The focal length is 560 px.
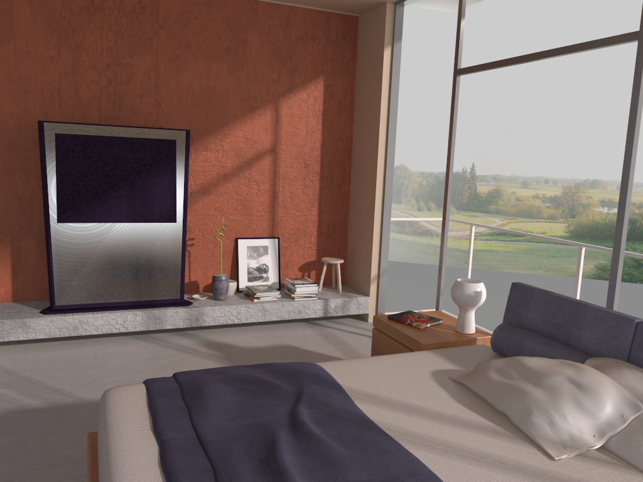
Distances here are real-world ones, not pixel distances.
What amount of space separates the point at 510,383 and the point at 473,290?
1078mm

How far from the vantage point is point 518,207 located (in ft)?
69.5

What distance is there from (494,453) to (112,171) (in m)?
3.83

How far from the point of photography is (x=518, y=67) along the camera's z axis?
810 inches

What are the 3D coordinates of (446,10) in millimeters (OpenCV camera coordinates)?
(1241, -2291, 5543)

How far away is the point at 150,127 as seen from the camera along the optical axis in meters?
4.82

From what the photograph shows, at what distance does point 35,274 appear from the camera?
4.98 metres

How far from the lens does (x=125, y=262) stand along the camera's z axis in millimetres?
4825

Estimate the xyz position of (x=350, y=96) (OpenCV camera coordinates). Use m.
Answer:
(0.30, -1.53, 5.92)

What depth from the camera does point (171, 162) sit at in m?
4.90

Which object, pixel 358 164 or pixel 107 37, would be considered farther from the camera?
pixel 358 164

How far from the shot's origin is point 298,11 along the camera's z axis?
18.3 ft

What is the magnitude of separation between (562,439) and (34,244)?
4.52 metres

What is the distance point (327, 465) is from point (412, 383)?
95cm

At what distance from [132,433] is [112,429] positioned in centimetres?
9

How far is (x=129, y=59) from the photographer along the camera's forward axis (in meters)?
5.02

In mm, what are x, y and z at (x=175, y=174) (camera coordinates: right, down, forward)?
(-1291, -591, 4924)

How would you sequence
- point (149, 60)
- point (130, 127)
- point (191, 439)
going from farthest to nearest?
point (149, 60) > point (130, 127) > point (191, 439)

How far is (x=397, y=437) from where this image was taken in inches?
86.7

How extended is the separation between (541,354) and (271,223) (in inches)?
136

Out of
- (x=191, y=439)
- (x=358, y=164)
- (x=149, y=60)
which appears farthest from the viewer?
(x=358, y=164)

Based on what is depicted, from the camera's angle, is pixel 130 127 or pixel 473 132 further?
pixel 473 132
